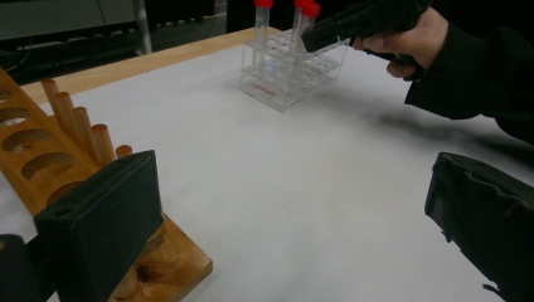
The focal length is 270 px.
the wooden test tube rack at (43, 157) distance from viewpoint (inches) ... 5.9
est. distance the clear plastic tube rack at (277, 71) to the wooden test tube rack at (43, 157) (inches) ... 10.9
